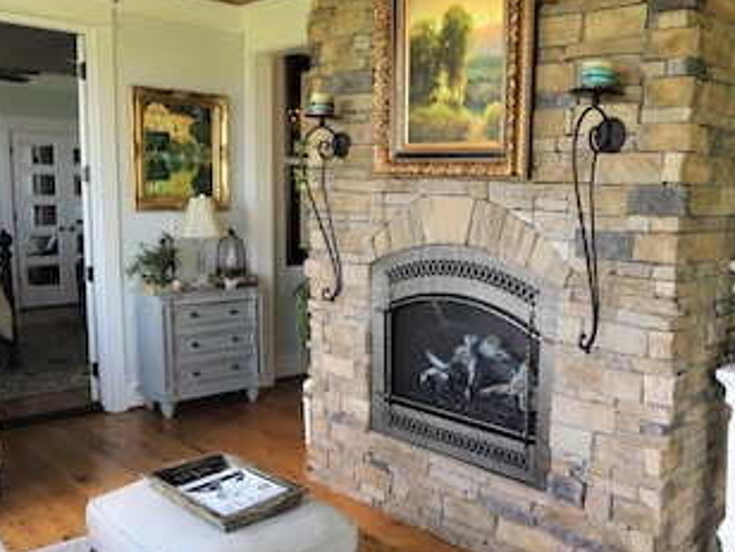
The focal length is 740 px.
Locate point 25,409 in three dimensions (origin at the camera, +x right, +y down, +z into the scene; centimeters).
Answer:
(-222, 89, 511)

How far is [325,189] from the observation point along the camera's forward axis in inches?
146

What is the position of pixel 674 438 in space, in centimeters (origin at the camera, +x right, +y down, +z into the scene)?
(107, 56, 244)

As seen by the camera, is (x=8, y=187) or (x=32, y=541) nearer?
(x=32, y=541)

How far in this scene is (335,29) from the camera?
359cm

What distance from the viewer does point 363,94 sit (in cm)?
344

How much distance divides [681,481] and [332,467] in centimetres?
181

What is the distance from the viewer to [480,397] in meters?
3.07

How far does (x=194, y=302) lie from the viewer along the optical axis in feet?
16.4

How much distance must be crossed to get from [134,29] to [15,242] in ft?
14.5

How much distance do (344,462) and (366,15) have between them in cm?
213

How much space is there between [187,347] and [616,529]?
3.23 metres

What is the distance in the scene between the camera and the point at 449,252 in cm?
310

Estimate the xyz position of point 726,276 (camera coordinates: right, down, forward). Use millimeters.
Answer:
(1338, 0, 2614)

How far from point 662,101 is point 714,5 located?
0.35m

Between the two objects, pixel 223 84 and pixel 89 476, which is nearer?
pixel 89 476

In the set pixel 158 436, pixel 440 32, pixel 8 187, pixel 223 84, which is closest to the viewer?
pixel 440 32

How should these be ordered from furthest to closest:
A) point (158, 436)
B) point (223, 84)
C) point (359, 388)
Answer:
point (223, 84), point (158, 436), point (359, 388)

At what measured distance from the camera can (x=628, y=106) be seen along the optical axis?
243 centimetres

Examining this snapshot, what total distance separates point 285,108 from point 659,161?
396 cm

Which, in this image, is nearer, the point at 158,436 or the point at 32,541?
the point at 32,541

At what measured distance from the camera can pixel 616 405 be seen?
2530 mm

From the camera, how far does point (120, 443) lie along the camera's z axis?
14.9 feet
